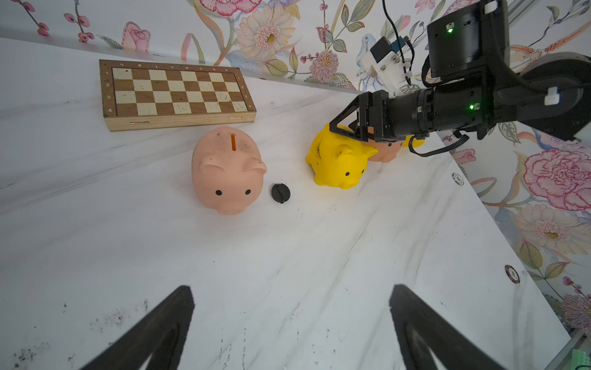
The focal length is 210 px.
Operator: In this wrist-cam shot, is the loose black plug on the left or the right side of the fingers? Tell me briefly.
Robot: From what I can see, left.
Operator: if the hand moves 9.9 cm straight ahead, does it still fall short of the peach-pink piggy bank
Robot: yep
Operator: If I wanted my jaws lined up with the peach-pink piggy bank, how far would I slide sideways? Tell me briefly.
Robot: Probably 8.0 cm left.
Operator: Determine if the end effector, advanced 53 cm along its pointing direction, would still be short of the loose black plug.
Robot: nope
